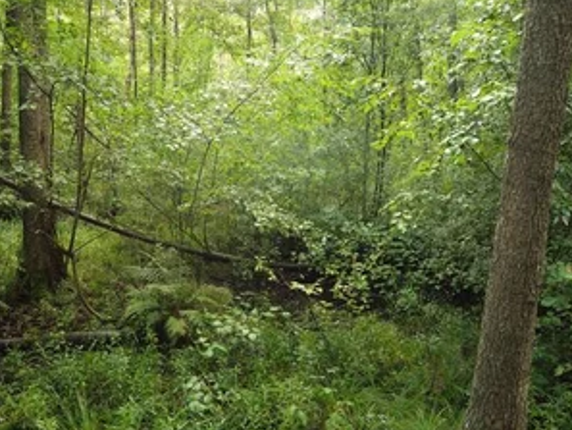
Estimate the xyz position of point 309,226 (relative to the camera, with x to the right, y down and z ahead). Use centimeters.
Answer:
(35, 17, 796)

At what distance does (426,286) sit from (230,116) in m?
4.07

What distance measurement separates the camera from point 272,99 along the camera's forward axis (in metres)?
8.33

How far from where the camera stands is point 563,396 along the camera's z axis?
5052 millimetres

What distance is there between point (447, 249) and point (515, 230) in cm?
291

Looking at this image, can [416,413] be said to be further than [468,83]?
No

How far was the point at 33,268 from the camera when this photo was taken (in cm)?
791

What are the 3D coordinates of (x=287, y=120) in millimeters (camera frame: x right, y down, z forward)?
(31, -1689, 9320)

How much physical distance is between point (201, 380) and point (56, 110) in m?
4.69

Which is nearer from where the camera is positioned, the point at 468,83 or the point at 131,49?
the point at 468,83

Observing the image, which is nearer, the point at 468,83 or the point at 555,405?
the point at 555,405

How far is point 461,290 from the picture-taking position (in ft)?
25.7

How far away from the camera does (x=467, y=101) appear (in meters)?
5.27

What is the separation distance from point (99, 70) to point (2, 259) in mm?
3364

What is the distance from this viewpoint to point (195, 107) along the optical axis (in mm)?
7887

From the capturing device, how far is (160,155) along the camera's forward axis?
811 cm

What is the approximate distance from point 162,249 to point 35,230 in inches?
85.5

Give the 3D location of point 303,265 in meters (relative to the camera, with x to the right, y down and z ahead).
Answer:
(0.31, 0.91, 9.56)

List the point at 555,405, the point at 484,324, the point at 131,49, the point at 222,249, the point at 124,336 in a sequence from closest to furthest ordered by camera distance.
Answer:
the point at 484,324
the point at 555,405
the point at 124,336
the point at 222,249
the point at 131,49

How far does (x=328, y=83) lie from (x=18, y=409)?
5.74 m

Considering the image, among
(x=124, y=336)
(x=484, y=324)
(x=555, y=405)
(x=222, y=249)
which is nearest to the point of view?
(x=484, y=324)

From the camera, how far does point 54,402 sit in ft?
16.2

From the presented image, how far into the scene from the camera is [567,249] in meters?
5.19
